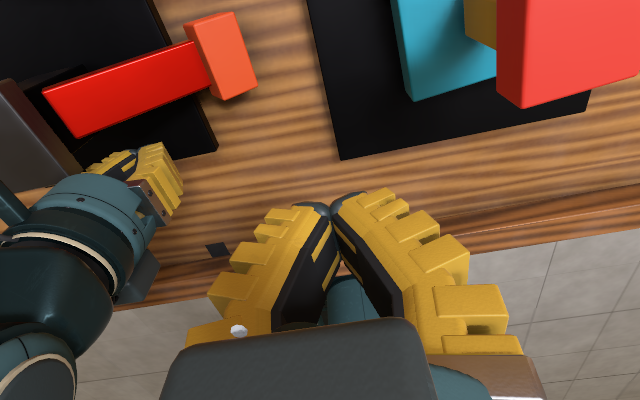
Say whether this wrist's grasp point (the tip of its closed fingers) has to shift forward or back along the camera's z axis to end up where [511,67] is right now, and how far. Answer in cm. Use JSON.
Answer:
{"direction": "forward", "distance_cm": 2.5}

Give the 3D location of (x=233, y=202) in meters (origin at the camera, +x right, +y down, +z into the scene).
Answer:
(-0.103, 0.003, 0.382)

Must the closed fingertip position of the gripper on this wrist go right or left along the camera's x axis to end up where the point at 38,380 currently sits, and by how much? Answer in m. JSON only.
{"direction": "left", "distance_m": 0.121}

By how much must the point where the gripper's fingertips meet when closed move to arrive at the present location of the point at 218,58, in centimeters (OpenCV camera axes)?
(-8.5, -12.6, 11.9)

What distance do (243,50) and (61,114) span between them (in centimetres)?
13.6

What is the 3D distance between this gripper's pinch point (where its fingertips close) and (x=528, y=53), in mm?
118

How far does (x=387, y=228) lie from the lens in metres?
0.104

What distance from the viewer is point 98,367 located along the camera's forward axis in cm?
218.3

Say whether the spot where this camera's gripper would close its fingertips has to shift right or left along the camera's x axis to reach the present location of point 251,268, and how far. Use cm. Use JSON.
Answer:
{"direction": "left", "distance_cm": 2.9}

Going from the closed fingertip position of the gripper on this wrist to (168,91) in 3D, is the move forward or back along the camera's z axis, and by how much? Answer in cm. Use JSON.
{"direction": "forward", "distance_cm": 12.3}

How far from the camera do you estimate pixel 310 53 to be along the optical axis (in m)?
0.285

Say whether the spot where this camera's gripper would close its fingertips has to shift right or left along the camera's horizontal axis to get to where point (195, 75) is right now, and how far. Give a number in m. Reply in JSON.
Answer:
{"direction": "left", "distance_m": 0.107}

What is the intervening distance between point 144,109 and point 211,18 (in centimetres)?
8.5

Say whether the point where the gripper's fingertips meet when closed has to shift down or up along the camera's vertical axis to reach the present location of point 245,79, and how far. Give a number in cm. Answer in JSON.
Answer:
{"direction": "up", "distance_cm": 11.7}

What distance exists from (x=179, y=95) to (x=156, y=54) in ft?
0.105

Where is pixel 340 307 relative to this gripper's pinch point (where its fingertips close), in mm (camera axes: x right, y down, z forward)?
(46, 258, 692)

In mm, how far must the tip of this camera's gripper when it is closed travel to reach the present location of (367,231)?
25

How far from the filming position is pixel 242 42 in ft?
0.833

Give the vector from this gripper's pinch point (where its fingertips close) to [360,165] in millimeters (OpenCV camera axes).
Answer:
(38, -55, 226)

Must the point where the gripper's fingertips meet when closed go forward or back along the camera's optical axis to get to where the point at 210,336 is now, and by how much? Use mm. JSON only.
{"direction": "back", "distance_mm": 43}
